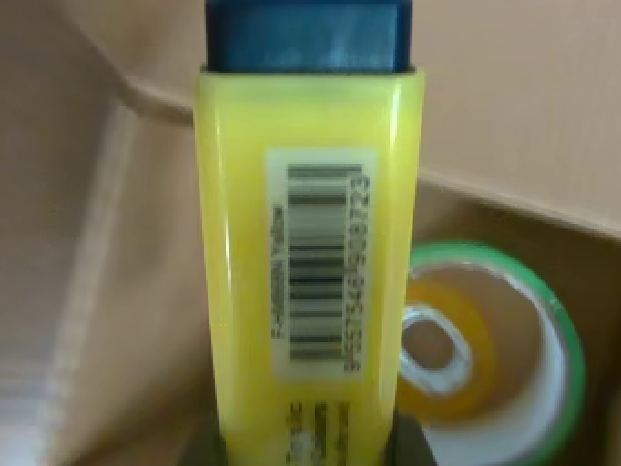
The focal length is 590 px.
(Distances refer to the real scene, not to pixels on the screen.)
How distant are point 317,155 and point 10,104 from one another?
29.3 cm

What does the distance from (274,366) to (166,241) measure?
0.152 meters

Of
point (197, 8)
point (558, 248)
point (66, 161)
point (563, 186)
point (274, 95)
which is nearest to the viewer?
point (274, 95)

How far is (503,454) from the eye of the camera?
22.4cm

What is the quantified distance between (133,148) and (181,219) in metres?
0.044

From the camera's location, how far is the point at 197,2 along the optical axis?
0.596ft

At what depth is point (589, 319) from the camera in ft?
0.815

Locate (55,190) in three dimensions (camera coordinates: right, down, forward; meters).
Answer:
(-0.131, -0.022, 0.302)

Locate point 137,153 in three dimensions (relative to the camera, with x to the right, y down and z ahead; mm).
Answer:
(-55, -25, 187)

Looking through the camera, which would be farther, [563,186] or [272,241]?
[563,186]

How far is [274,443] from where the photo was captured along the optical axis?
7.8cm

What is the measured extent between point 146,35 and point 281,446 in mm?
142

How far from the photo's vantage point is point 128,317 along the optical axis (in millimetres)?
208

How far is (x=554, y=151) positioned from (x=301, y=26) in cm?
11.9

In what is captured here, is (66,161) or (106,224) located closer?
(106,224)

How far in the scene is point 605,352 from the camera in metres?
0.248

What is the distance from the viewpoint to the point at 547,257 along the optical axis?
0.250 meters

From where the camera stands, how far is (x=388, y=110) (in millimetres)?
62

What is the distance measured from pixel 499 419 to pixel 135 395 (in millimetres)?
148

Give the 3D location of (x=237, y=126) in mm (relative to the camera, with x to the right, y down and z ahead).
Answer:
(-8, -11, 62)

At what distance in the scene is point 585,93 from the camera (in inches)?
6.37

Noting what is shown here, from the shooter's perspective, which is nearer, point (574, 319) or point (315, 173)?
point (315, 173)

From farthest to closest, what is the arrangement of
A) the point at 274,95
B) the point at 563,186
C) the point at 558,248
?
the point at 558,248 → the point at 563,186 → the point at 274,95
